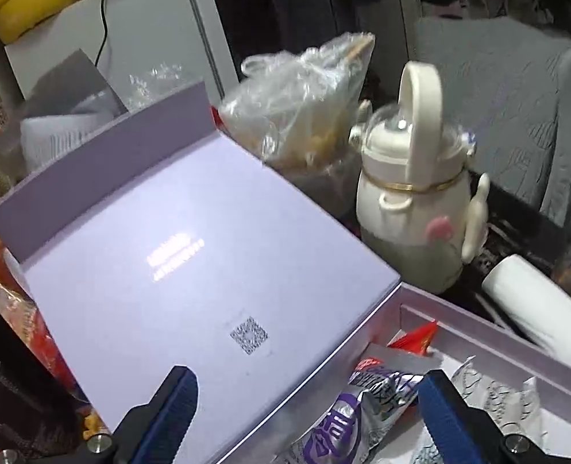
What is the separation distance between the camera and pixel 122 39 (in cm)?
66.2

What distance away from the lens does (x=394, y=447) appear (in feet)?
0.654

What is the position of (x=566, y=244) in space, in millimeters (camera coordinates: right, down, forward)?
(231, 2, 224)

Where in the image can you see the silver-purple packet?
(341, 435)

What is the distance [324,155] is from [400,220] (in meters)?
0.131

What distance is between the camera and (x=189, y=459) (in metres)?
0.170

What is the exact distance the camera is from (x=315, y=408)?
21.9cm

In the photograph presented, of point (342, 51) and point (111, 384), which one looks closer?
point (111, 384)

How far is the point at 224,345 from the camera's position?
0.700 feet

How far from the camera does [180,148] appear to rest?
30.8 cm

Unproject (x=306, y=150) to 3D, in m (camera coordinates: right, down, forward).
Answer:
(0.019, -0.079, 0.332)

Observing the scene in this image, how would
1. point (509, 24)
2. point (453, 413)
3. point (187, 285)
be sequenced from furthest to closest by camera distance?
point (509, 24), point (187, 285), point (453, 413)

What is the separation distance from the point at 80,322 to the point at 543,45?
2.676ft

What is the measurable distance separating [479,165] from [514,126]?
12.1cm

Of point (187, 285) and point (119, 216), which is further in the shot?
point (119, 216)

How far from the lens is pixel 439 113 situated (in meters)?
0.194

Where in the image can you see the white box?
[508,331]

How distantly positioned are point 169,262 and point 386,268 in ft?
0.521

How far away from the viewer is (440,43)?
0.700 meters
